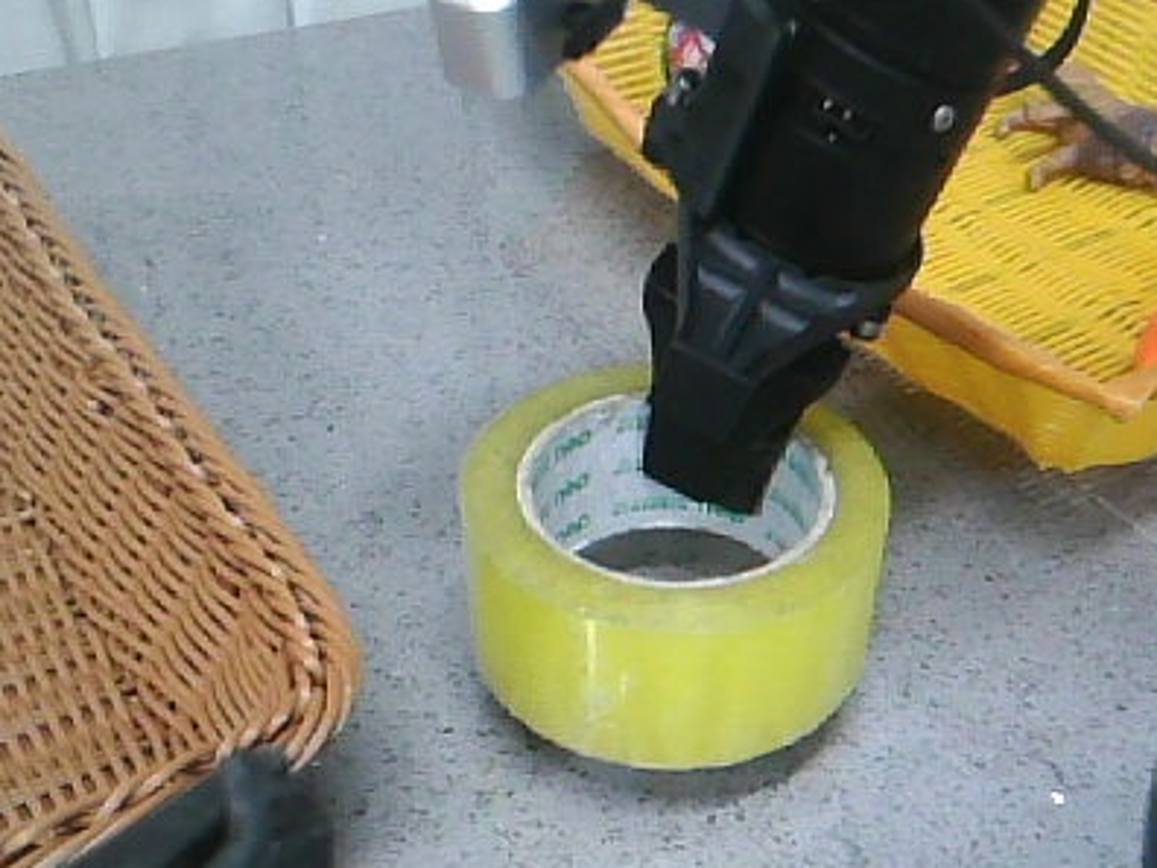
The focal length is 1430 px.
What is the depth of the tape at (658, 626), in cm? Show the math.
Actual size ≈ 10.7 cm
Opposite edges: (465, 535), (873, 612)
Apparent size = √((873 - 465)² + (612 - 535)²) = 415 px
Distance = focal length · actual size / apparent size = 1430 · 10.7 / 415 = 36.9 cm
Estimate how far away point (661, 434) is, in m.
0.372
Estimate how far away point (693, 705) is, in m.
0.353
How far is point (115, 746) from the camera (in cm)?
35.9
